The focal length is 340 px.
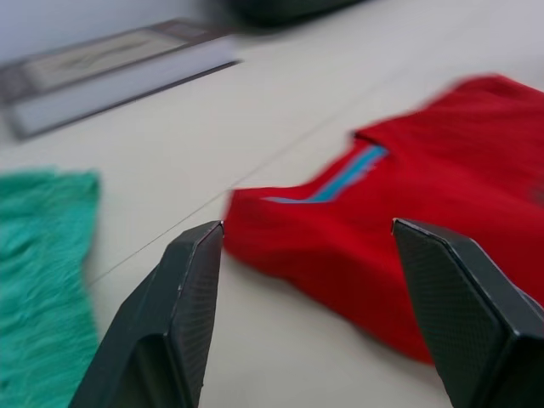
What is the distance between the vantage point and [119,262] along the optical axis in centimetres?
17.7

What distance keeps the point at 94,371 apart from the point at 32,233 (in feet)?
0.55

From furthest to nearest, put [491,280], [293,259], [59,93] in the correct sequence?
1. [59,93]
2. [293,259]
3. [491,280]

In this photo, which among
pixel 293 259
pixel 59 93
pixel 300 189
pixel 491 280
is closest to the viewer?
pixel 491 280

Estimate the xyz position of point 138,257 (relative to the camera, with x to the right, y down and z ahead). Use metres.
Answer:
(-0.072, 0.029, 0.178)

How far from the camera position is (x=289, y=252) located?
0.432 ft

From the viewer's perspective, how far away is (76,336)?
0.13 m

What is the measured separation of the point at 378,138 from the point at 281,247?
5.07 inches

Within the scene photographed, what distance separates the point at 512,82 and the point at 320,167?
188mm

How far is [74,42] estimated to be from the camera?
16.48 inches

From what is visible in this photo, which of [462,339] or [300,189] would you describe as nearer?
[462,339]

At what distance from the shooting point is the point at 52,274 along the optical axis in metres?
0.16

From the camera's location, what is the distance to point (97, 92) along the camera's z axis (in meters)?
0.32

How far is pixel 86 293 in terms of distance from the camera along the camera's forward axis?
0.15 metres

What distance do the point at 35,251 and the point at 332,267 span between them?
152 millimetres

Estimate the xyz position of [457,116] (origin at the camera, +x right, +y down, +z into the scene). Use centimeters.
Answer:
(12.6, -5.9, 22.5)

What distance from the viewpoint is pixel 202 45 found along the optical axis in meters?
0.38

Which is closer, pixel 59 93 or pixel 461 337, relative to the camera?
pixel 461 337

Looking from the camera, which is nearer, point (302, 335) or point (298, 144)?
point (302, 335)

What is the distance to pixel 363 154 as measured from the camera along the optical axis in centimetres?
21.9

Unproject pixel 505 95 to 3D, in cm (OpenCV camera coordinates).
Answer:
(18.8, -8.6, 26.6)

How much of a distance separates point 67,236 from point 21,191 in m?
0.07

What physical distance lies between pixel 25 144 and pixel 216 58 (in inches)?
8.57
